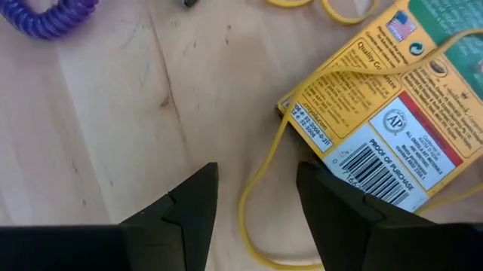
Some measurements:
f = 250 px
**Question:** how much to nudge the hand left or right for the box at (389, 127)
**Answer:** My estimate is 1.9 in to the right.

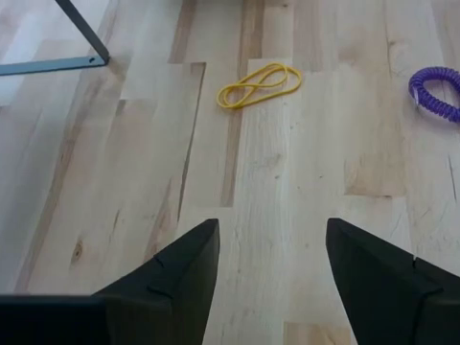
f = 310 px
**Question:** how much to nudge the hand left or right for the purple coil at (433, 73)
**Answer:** My estimate is 5.7 in to the right.

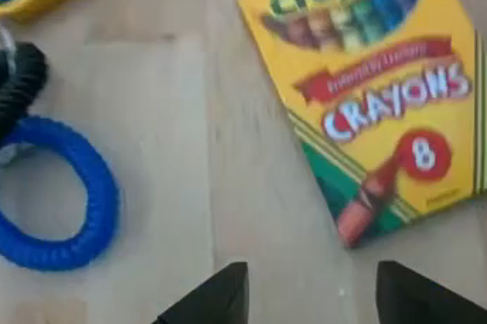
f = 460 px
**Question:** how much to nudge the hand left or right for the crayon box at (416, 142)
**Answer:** My estimate is 1.4 in to the right.

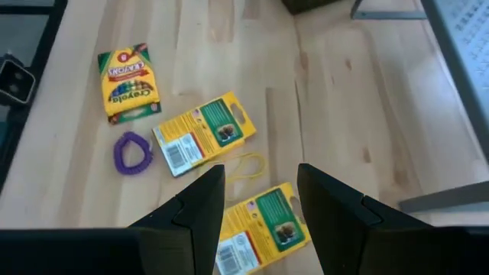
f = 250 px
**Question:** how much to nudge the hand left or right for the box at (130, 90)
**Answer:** My estimate is 6.4 in to the left.

